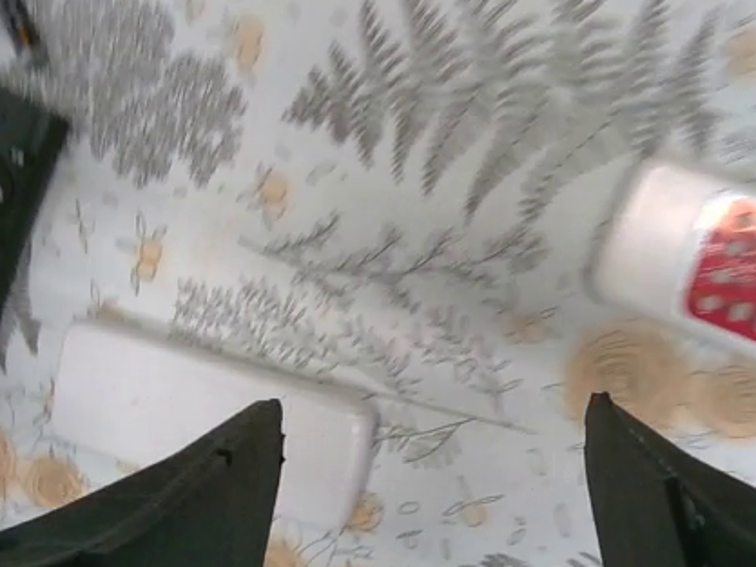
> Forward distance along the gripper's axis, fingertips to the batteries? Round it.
20 cm.
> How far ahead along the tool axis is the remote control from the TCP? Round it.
7 cm.
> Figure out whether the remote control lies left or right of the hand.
Left.
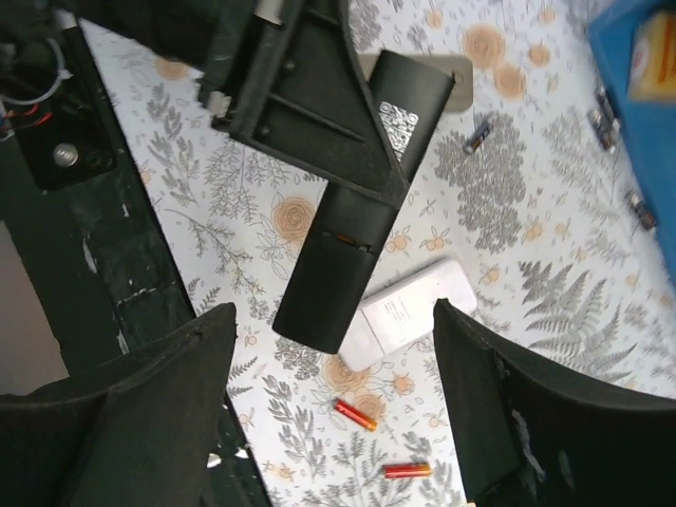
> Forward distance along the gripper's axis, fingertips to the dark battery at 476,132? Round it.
26 cm.
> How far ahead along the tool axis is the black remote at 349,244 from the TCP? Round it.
6 cm.
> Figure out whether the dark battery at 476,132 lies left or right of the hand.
Right.
